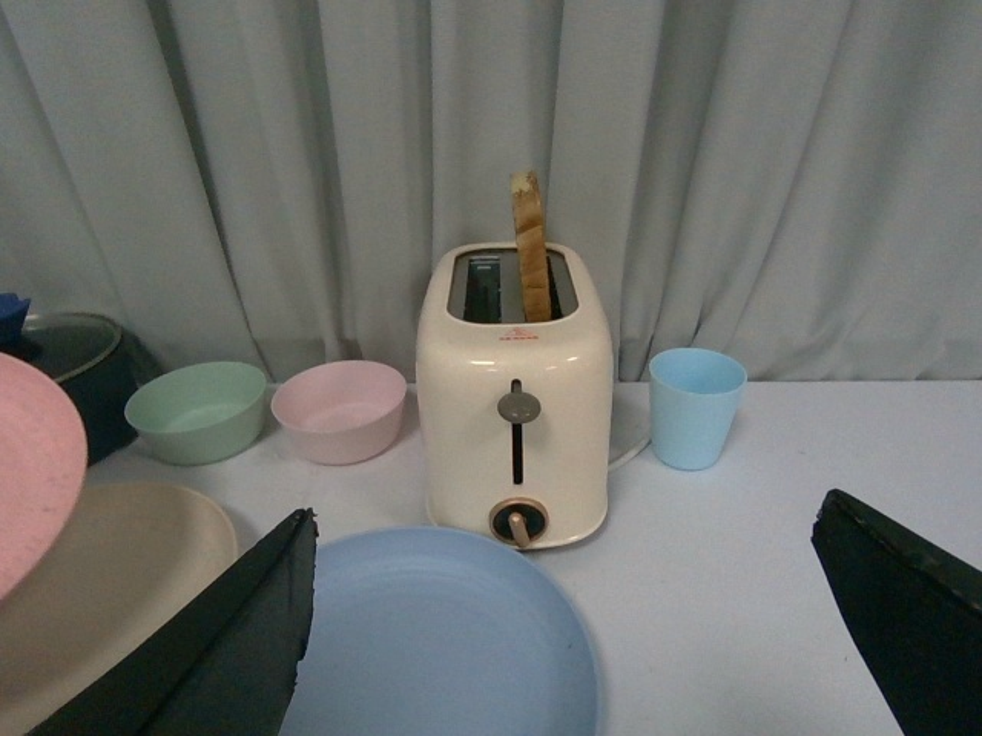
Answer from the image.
Q: Give the light blue cup's coordinates in the camera frame, in centimetres, with axes x forward, y right, z down.
A: (46.6, 15.2, 1.7)
